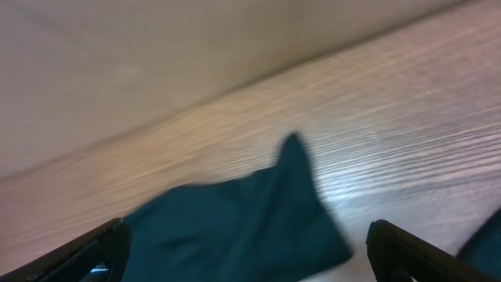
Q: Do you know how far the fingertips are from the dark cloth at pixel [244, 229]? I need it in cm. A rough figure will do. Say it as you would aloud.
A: nineteen centimetres
